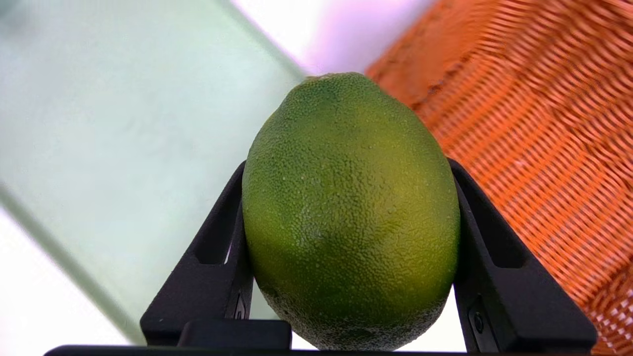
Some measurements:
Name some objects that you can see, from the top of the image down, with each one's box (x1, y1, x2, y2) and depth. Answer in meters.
orange wicker basket: [367, 0, 633, 354], 0.277 m
pale green cutting board: [0, 0, 304, 344], 0.288 m

